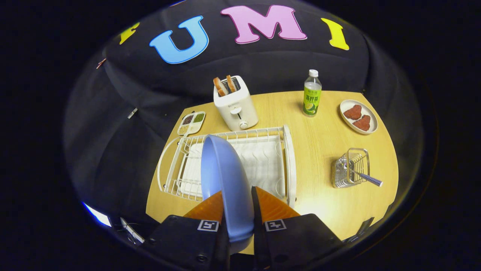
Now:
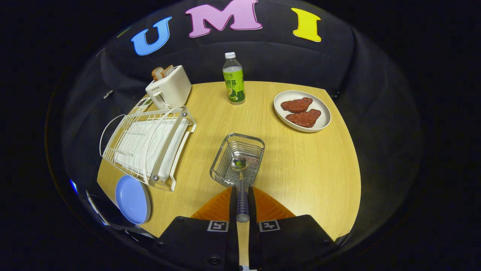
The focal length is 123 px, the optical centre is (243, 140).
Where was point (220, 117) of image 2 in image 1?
[306, 130]
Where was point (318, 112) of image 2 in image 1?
[368, 116]
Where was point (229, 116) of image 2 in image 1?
[312, 129]
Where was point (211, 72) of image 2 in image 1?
[263, 82]
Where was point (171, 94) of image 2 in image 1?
[249, 109]
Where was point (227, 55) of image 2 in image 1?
[312, 73]
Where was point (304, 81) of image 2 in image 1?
[341, 86]
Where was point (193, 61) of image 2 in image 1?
[243, 71]
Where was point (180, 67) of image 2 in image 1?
[239, 77]
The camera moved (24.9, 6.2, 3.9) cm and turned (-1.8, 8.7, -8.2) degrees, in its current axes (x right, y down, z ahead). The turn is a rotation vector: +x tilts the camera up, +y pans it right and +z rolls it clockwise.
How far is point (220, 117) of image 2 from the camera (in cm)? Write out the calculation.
In image 1: (306, 130)
Lens distortion: too large to triangulate
Depth by eye ≈ 40.5 cm
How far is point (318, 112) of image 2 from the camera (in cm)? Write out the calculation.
In image 1: (368, 116)
Lens distortion: too large to triangulate
Depth by eye ≈ 35.5 cm
